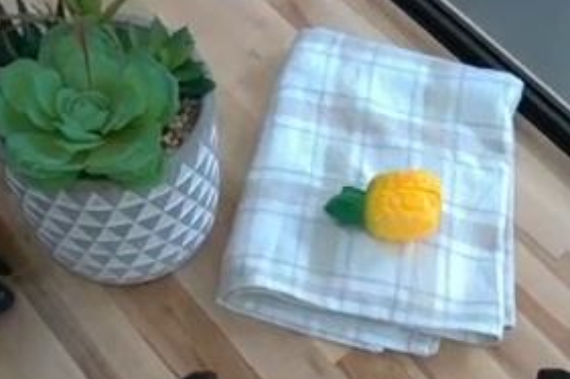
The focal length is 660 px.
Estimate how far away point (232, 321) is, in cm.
45.9
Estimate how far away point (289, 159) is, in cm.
49.2
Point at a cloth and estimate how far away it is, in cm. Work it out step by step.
Pixel: (380, 110)
Edges: (252, 166), (512, 230)
Size in pixels = √((512 - 252)² + (230 - 166)²) = 268 px
Real size ≈ 20.0 cm
Distance from the camera = focal length · real size / size in pixels = 660 · 20.0 / 268 = 49.3 cm
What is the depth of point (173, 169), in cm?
35.9
